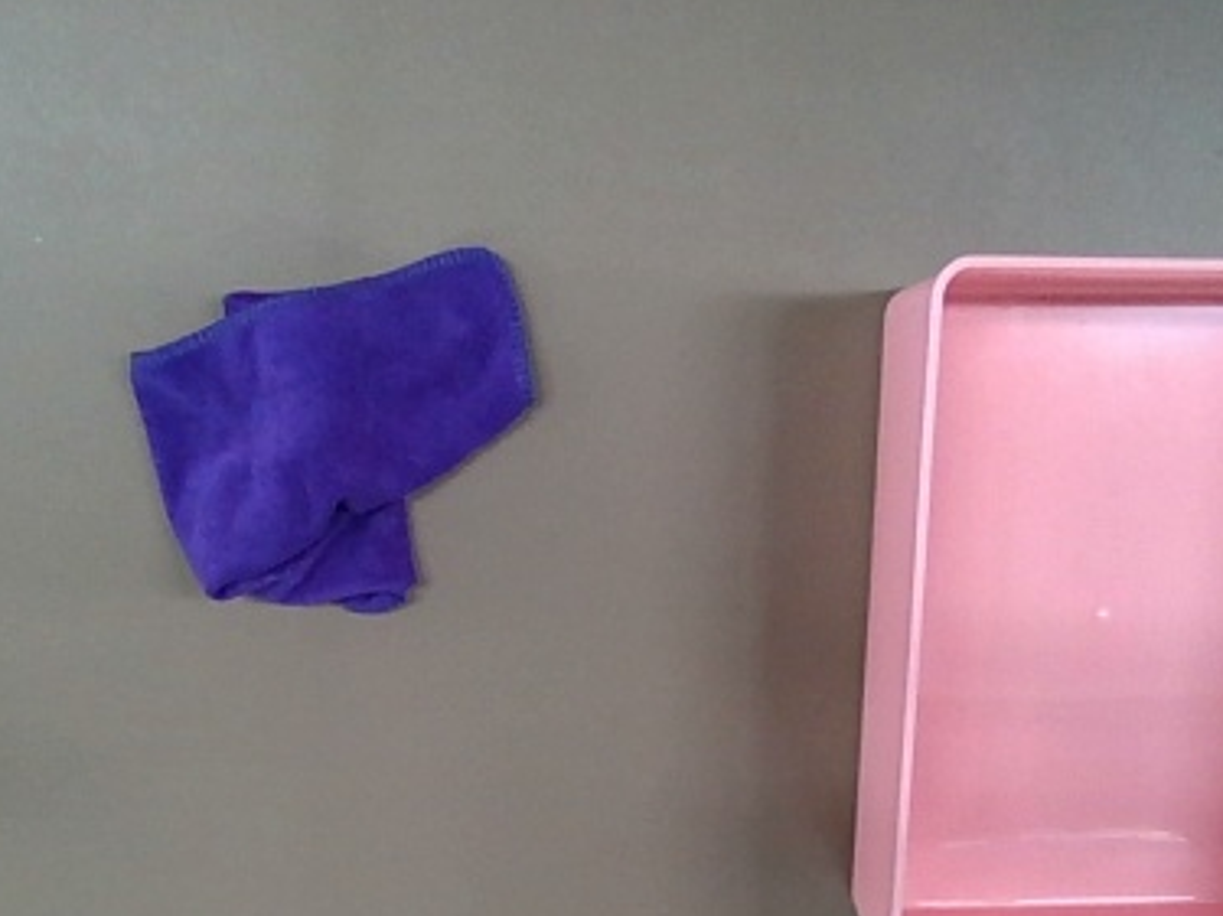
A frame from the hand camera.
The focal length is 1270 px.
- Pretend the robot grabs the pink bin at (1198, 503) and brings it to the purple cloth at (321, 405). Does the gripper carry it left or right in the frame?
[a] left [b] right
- a
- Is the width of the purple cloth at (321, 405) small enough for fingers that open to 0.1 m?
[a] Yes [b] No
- b
